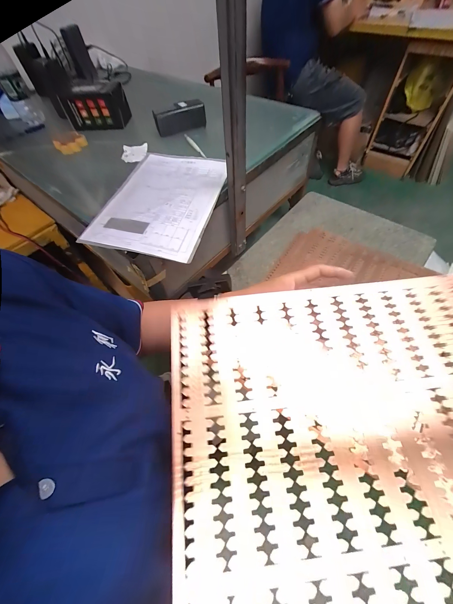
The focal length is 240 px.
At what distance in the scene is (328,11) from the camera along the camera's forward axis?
1.093 meters

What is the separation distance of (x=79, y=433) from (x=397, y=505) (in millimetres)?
271

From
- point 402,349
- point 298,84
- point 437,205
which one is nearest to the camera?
point 402,349

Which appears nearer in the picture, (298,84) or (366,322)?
(366,322)

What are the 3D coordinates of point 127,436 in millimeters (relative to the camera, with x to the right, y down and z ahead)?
(-92, 124, 223)

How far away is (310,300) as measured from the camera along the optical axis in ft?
0.998

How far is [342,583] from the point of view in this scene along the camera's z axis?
181mm

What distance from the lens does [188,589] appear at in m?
0.179

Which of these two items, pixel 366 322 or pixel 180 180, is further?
pixel 180 180

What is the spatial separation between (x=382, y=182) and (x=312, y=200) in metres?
1.038

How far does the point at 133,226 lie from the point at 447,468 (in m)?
0.525

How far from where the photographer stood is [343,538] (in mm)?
194

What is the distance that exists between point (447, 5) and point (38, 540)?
2.346 m

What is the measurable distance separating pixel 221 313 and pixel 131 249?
0.751 feet

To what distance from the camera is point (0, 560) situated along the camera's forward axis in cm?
14.2

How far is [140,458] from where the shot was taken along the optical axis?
0.743 ft

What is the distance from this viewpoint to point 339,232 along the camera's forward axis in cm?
72.8

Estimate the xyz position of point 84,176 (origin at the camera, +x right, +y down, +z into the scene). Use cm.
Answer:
(-42.4, -37.3, 72.3)

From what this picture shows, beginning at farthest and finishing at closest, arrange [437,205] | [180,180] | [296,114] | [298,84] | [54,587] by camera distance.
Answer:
[437,205], [298,84], [296,114], [180,180], [54,587]

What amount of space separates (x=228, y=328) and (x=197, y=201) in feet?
0.976

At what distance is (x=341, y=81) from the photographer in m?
1.192

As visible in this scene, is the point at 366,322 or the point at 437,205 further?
the point at 437,205

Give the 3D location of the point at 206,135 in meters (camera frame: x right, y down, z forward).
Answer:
(-0.052, -0.434, 0.632)
